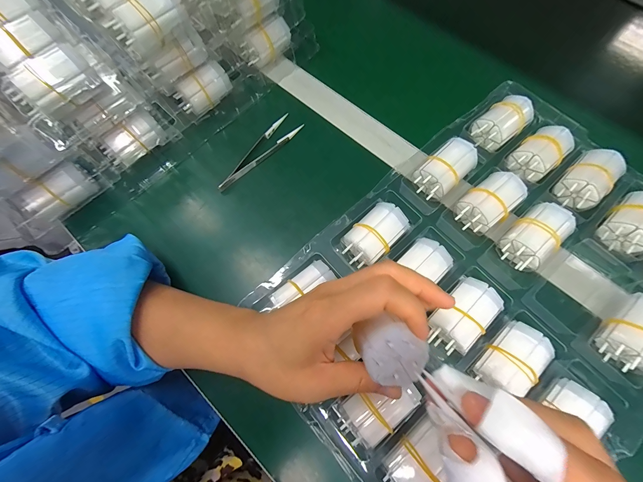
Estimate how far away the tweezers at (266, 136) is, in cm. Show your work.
Opposite edges: (288, 114), (218, 185)
Actual size parallel to the image plane: about 11.6 cm
Apparent size = sqrt((288 - 218)^2 + (185 - 114)^2) = 100 px
Focal length: about 290 px
Depth = focal length * actual size / apparent size = 290 * 11.6 / 100 = 33.6 cm
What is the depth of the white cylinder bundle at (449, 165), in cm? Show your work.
Opposite edges: (417, 193), (471, 142)
Actual size parallel to the image plane: about 7.5 cm
Apparent size = sqrt((471 - 417)^2 + (193 - 142)^2) = 74 px
Depth = focal length * actual size / apparent size = 290 * 7.5 / 74 = 29.4 cm
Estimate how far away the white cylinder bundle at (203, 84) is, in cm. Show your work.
Opposite edges: (183, 102), (225, 72)
Actual size parallel to the image plane: about 6.0 cm
Apparent size = sqrt((225 - 183)^2 + (102 - 72)^2) = 52 px
Depth = focal length * actual size / apparent size = 290 * 6.0 / 52 = 33.5 cm
